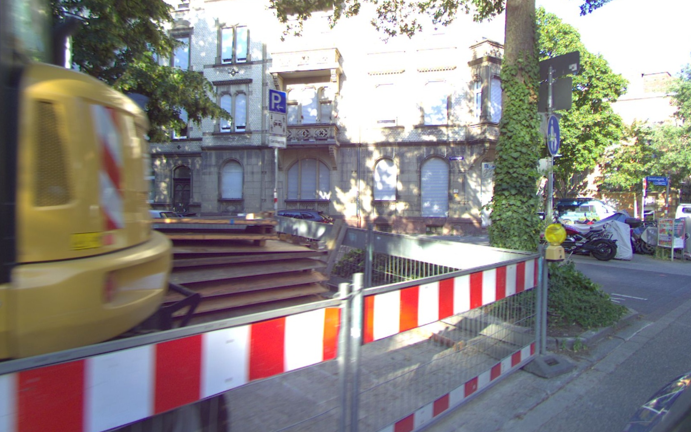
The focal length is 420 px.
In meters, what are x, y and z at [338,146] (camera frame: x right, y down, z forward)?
(-0.35, -3.48, 21.76)

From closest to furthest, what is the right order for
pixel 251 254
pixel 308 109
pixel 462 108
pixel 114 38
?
pixel 114 38, pixel 251 254, pixel 462 108, pixel 308 109

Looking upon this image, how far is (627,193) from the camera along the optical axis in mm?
51828

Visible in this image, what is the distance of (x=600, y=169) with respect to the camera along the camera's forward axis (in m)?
53.0

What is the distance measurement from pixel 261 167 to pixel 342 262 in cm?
1578

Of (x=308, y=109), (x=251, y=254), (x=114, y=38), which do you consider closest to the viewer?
(x=114, y=38)

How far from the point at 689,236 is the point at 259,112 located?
18712 millimetres

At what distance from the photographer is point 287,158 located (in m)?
22.3

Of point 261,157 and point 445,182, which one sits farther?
point 261,157

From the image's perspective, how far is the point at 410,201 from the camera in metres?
21.3

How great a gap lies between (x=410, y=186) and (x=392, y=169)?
50.6 inches

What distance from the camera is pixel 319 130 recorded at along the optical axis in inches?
825

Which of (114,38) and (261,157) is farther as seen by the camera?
(261,157)

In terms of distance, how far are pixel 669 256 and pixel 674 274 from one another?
440cm

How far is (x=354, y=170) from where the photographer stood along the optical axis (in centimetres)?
2170

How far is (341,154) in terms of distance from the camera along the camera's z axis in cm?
2178

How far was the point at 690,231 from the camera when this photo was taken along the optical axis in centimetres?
1391

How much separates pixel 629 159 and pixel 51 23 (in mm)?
51694

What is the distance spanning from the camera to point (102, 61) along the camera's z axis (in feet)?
6.70

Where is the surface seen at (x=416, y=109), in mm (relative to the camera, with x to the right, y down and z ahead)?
(3540, -5127, 21118)

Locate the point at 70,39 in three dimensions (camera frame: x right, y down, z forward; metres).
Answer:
(-1.17, -0.72, 1.70)

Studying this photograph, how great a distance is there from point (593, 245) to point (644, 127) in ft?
126

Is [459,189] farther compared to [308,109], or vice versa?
[308,109]
